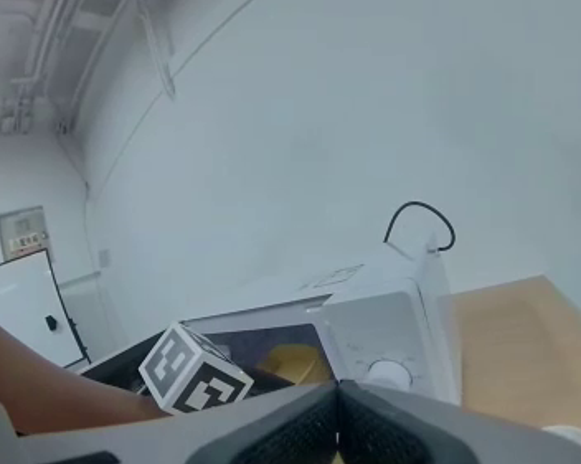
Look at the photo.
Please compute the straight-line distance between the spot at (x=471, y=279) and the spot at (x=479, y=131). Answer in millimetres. 429 mm
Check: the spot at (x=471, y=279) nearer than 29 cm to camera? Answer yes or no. No
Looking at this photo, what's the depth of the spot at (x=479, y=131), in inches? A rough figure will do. 21 in
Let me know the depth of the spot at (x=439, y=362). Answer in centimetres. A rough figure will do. 17 cm
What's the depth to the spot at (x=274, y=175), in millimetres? 915 mm
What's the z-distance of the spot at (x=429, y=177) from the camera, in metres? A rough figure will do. 0.63 m
